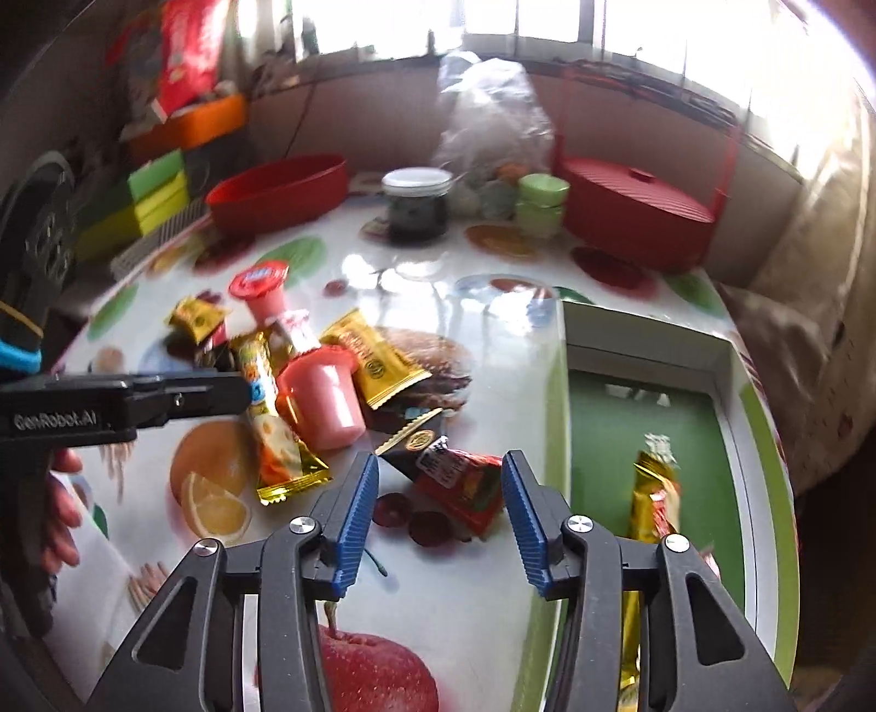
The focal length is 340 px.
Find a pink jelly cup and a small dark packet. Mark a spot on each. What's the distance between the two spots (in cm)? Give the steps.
Pink jelly cup: pixel (317, 379), depth ≈ 15.9 cm
Small dark packet: pixel (460, 480), depth ≈ 14.1 cm
Gap across the image ≈ 8.2 cm
Depth gap = 15.9 - 14.1 = 1.8 cm
Total distance = √(gap across the image² + depth gap²) = √(8.2² + 1.8²) = 8.4 cm
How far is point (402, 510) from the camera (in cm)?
15.0
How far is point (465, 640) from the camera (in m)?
0.109
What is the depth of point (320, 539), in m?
0.073
